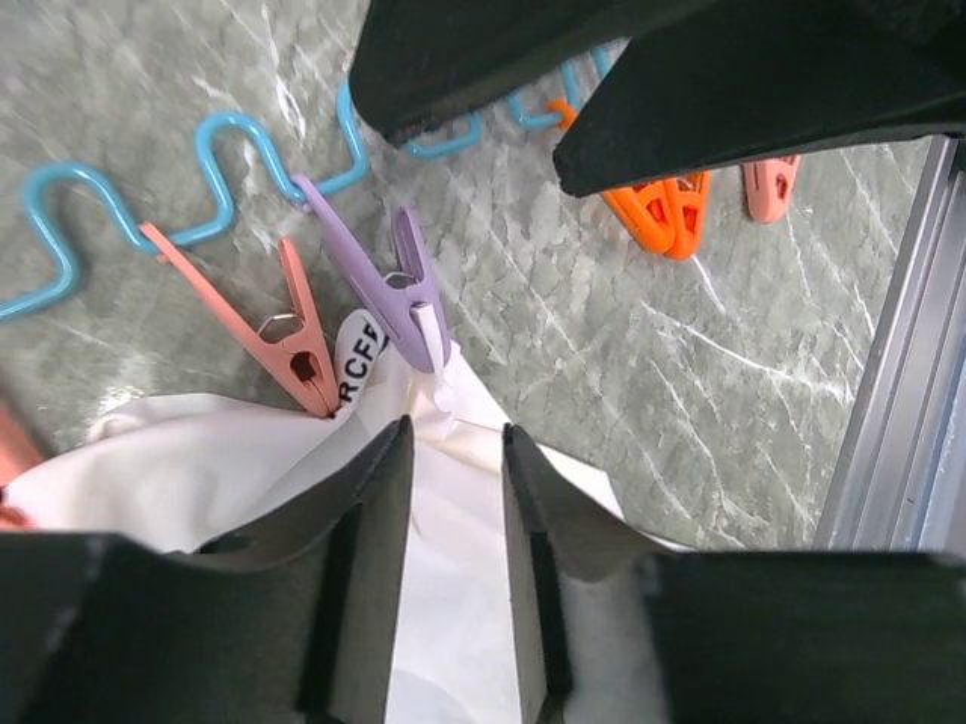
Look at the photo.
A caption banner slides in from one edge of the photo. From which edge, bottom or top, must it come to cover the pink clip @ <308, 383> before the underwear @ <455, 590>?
top
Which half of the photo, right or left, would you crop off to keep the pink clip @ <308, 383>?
right
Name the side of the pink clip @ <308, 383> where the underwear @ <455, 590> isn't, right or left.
left
